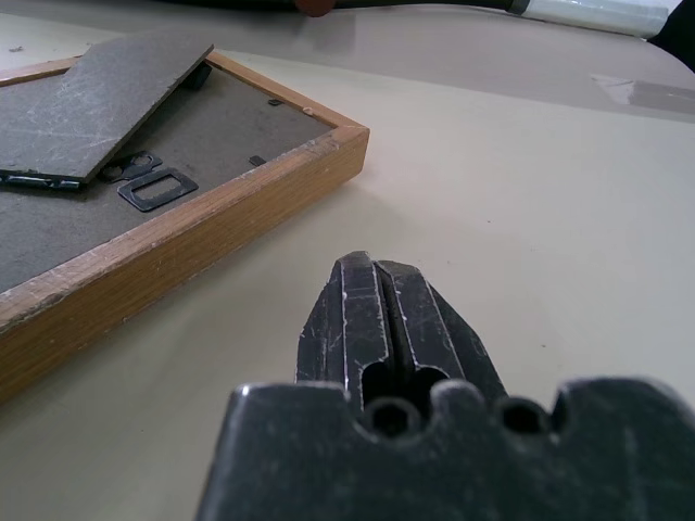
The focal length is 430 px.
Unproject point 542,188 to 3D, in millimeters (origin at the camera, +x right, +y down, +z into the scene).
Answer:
(98, -35, 209)

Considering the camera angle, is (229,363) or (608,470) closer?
(608,470)

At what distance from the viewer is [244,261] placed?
0.154m

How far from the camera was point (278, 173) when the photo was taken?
5.77 inches

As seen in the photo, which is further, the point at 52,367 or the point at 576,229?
the point at 576,229

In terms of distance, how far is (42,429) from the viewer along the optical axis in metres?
0.101

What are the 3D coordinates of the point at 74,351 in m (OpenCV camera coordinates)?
(-0.073, 0.025, 0.116)

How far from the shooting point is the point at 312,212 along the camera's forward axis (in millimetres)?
177

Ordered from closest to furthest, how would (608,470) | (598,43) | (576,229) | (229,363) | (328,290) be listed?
(608,470)
(328,290)
(229,363)
(576,229)
(598,43)

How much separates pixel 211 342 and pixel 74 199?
0.211 ft

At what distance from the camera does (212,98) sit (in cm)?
20.1

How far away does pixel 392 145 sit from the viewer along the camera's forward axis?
216 mm

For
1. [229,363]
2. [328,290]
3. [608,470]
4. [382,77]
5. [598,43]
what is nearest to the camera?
[608,470]

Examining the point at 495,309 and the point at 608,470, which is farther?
the point at 495,309

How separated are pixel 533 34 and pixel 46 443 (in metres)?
0.480

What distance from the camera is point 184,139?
0.174 m

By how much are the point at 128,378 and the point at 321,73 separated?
22.6 centimetres

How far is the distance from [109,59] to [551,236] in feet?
0.699

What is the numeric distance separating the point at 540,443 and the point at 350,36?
0.345m

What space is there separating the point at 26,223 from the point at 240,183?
2.45 inches

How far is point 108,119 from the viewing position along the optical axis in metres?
0.157

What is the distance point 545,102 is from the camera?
293mm

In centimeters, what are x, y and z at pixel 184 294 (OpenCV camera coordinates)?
(-5.2, 1.1, 14.1)
